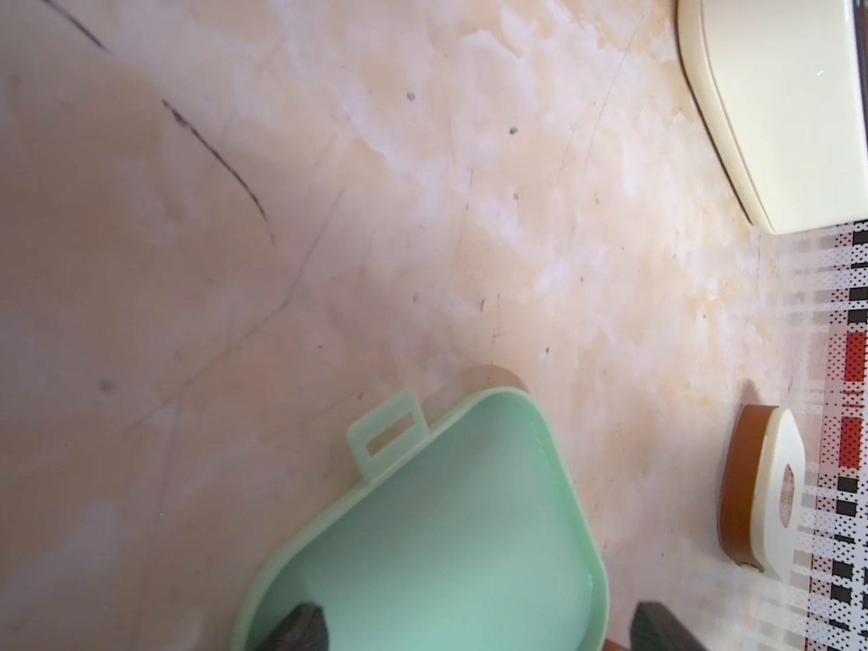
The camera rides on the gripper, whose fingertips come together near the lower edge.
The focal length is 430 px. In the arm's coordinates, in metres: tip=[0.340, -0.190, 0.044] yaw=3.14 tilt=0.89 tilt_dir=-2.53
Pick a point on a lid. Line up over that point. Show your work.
Lid: pixel (451, 567)
Going straight down, the gripper lands at: (400, 585)
Error right in the image ≈ 0.017 m
Error up in the image ≈ 0.000 m
Image right, in the arm's axes = (cos(yaw), sin(yaw)) = (cos(3.14), sin(3.14)) = (-1.000, 0.002)
Image up, in the arm's axes = (-sin(yaw), cos(yaw)) = (-0.002, -1.000)
Move = error right * image right + error up * image up = 0.017 * (-1.000, 0.002) + 0.000 * (-0.002, -1.000) = (-0.017, 0.000) m
New position = tip + move = (0.340, -0.190) + (-0.017, 0.000) = (0.323, -0.190) m
Distance to move = sqrt((-0.017)^2 + 0.000^2) = 0.017 m
Lined up already (within 0.02 m)? 0.017 < 0.02, so yes
